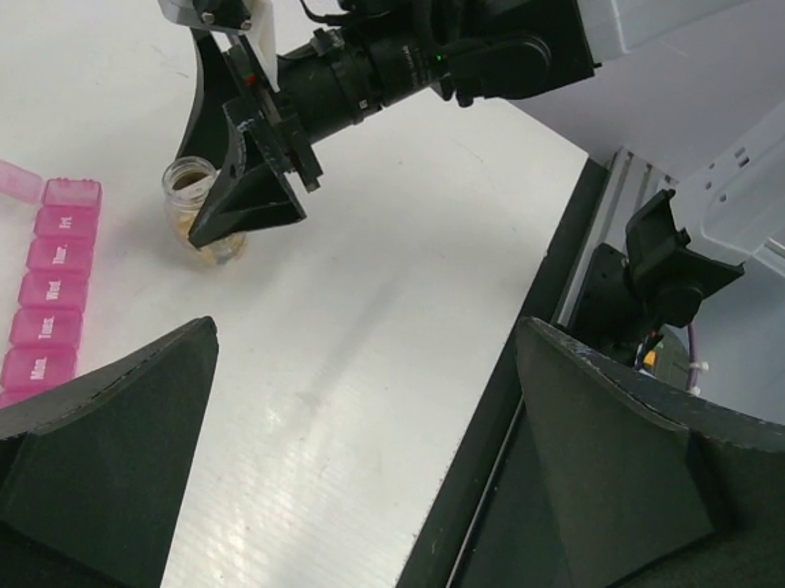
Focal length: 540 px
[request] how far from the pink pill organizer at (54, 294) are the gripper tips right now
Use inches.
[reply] 11.7in
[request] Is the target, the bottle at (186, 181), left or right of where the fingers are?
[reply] left
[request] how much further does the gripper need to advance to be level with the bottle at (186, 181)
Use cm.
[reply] 19.8cm
